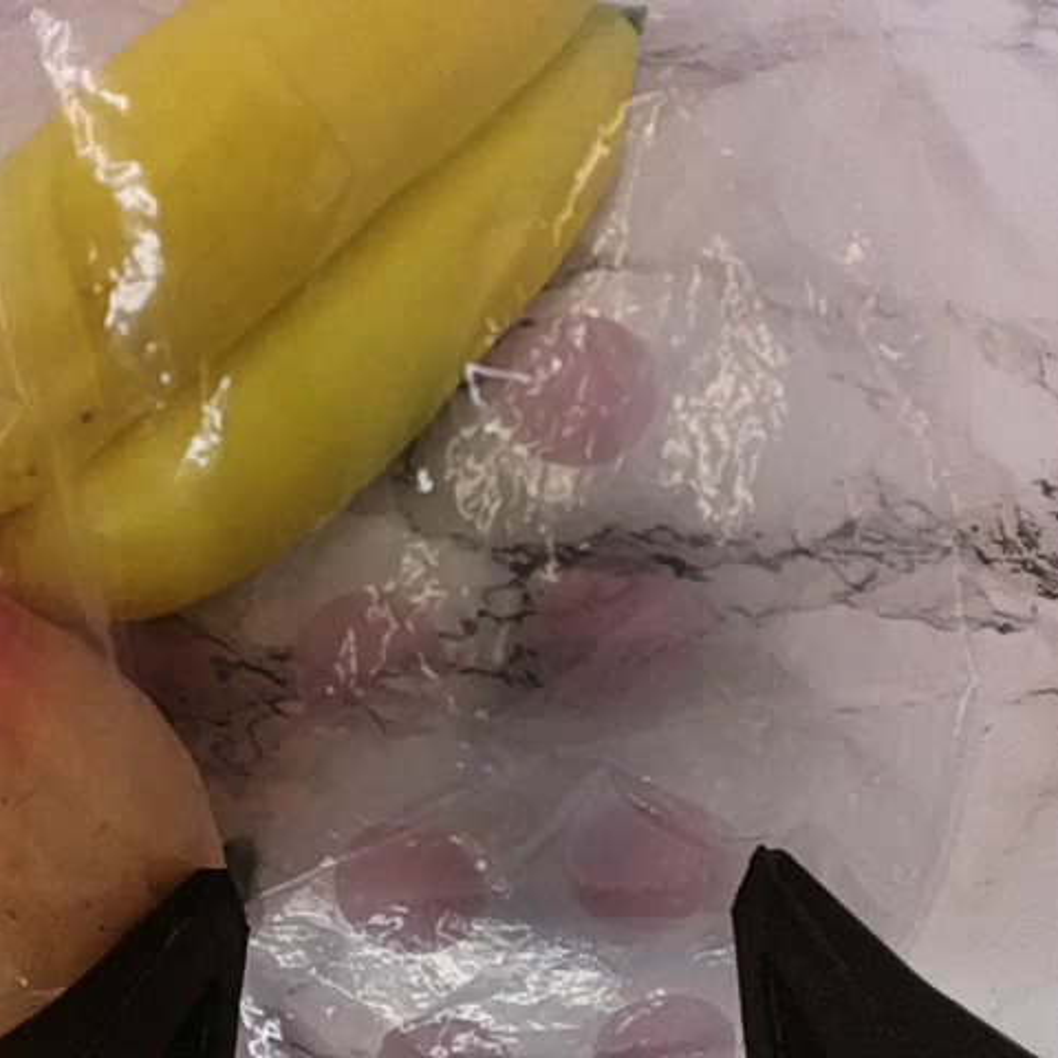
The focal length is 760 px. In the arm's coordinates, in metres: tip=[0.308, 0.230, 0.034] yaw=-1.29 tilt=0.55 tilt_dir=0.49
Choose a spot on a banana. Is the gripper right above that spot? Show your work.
Banana: pixel (230, 474)
Spot straight below the gripper: (507, 842)
Offset right in the image ≈ -0.033 m
Offset up in the image ≈ 0.058 m
Image right, in the arm's axes = (cos(yaw), sin(yaw)) = (cos(-1.29), sin(-1.29)) = (0.277, -0.961)
Image up, in the arm's axes = (-sin(yaw), cos(yaw)) = (0.961, 0.277)
Move = offset right × image right + offset up × image up = -0.033 × (0.277, -0.961) + 0.058 × (0.961, 0.277) = (0.047, 0.048) m
Goal = tip + move = (0.308, 0.230) + (0.047, 0.048) = (0.355, 0.278) m
Distance to move = √(0.047² + 0.048²) = 0.067 m
Lined up (within 0.02 m)? 0.067 ≥ 0.02, so no
